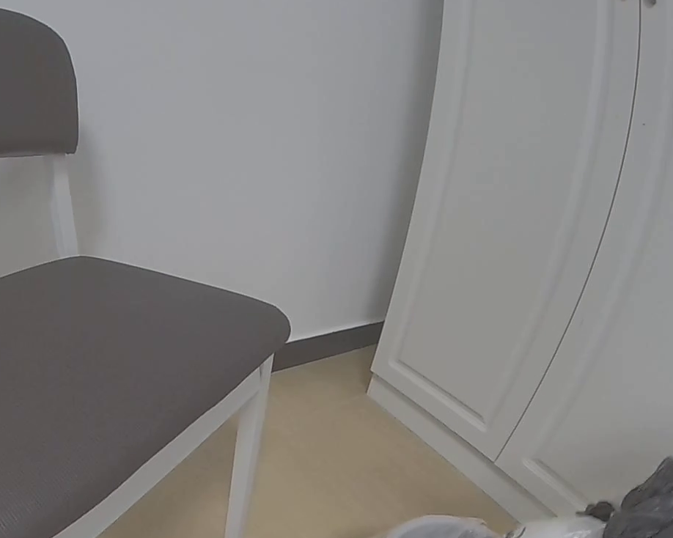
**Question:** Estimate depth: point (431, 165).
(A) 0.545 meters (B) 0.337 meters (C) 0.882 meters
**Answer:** C

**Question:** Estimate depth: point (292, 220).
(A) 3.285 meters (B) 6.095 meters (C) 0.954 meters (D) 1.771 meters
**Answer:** C

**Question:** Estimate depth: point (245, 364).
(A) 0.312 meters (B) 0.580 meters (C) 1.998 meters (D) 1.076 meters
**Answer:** A

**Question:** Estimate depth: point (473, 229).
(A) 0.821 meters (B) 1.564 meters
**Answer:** A

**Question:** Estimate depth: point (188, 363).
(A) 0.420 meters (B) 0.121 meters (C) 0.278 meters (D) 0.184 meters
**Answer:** C

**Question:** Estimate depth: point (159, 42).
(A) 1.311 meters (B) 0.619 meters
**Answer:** B

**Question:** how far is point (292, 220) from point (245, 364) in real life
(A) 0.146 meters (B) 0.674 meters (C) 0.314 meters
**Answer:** B

